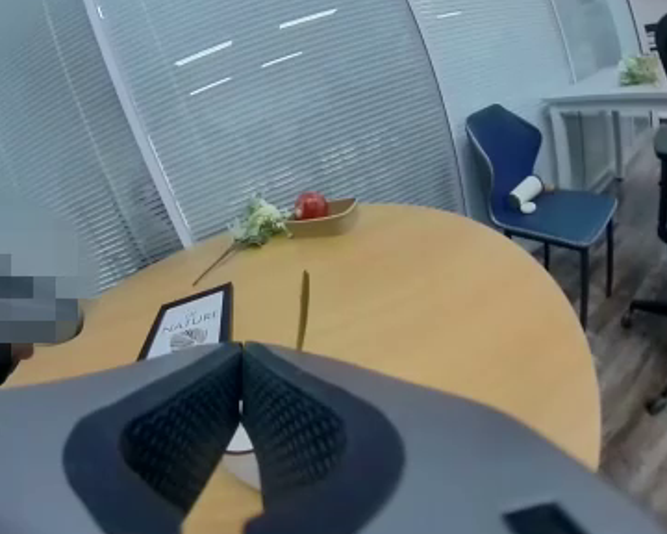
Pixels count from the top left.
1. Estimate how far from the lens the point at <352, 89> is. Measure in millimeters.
851 mm.
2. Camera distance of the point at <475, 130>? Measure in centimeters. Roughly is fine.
98 cm.
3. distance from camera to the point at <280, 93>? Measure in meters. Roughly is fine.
0.77 m.
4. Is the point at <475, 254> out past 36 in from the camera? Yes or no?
No.
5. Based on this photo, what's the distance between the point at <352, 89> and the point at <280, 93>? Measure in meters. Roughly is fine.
0.25 m.
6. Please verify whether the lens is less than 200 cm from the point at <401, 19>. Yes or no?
Yes.
